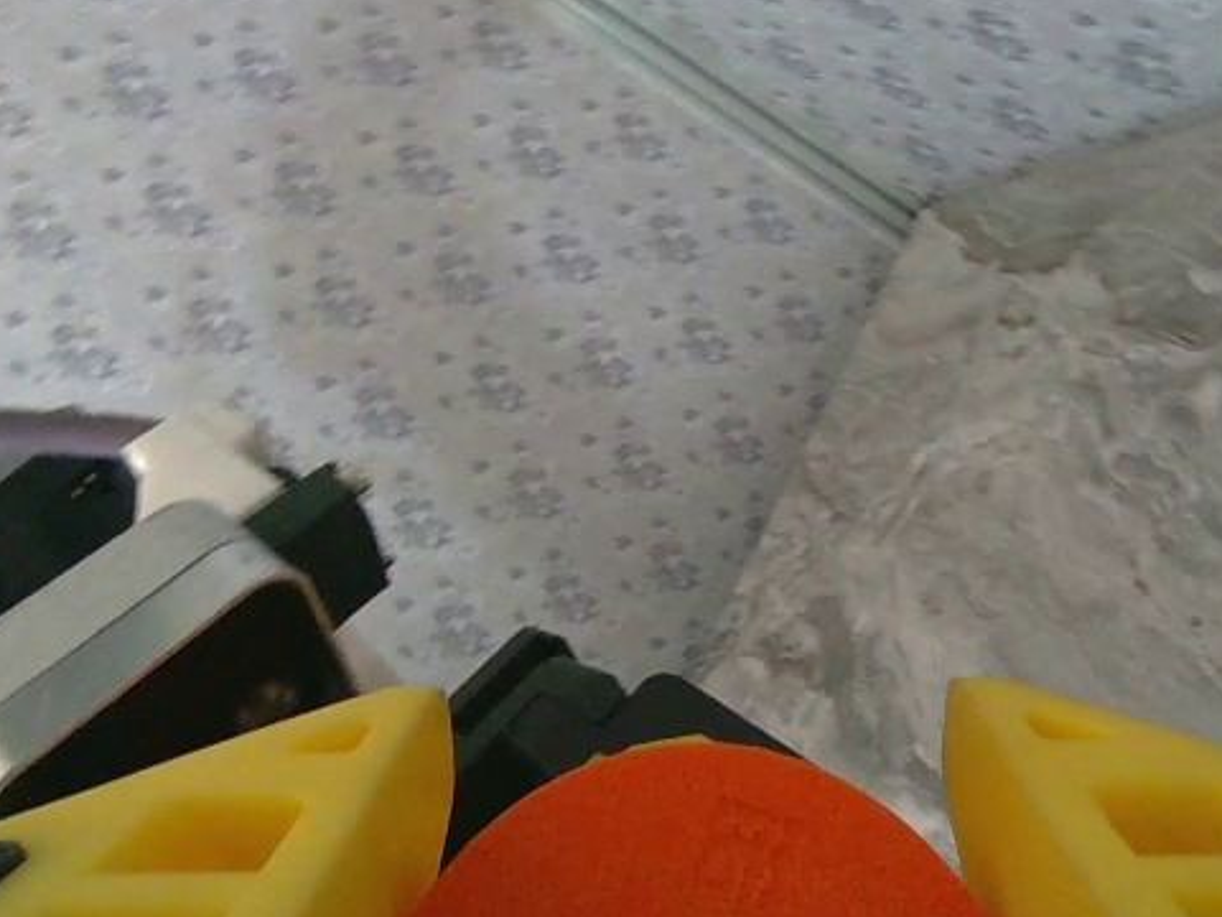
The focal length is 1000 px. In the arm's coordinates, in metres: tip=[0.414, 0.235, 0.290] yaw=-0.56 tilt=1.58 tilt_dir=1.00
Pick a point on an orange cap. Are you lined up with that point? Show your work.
Orange cap: pixel (696, 874)
Where the gripper would land if it went straight down: below the image
Gap right in the image: about 0.004 m
Gap up in the image: about -0.020 m, ignoring height (the point only appears above the landing spot because of the viewpoint)
Image right, in the arm's axes = (cos(yaw), sin(yaw)) = (cos(-0.56), sin(-0.56)) = (0.847, -0.531)
Image up, in the arm's axes = (-sin(yaw), cos(yaw)) = (0.531, 0.847)
Move = gap right * image right + gap up * image up = 0.004 * (0.847, -0.531) + (-0.020) * (0.531, 0.847) = (-0.007, -0.019) m
Goal = tip + move = (0.414, 0.235) + (-0.007, -0.019) = (0.407, 0.216) m
Length of the move = sqrt((-0.007)^2 + (-0.019)^2) = 0.02025 m
Lined up (within 0.02 m)? 0.02025 >= 0.02, so no
